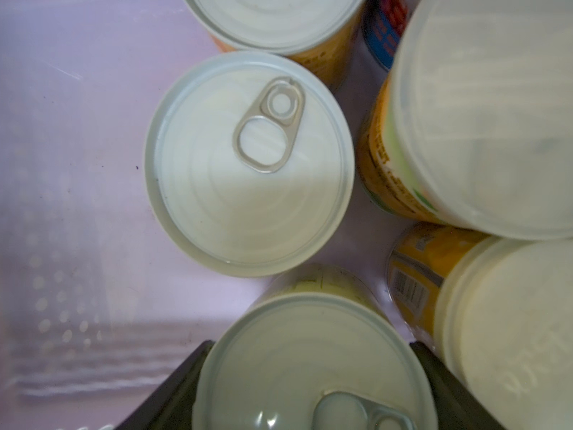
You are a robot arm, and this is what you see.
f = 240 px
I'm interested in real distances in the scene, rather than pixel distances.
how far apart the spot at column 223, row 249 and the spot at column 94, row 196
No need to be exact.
12 cm
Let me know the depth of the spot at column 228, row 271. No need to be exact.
9 cm
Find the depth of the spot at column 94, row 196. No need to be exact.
16 cm
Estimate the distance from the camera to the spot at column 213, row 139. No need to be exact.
9 cm
